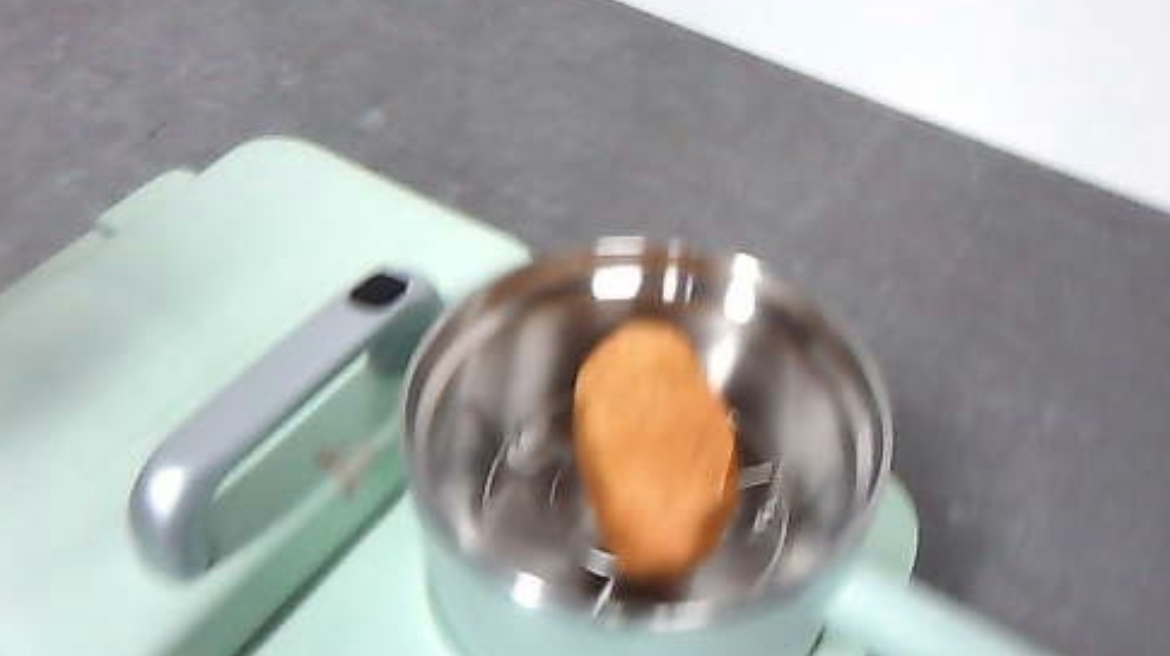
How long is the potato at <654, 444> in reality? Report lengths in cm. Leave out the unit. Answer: 8.9
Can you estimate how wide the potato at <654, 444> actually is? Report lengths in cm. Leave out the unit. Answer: 5.1
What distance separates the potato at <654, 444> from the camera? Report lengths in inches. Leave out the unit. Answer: 13.3
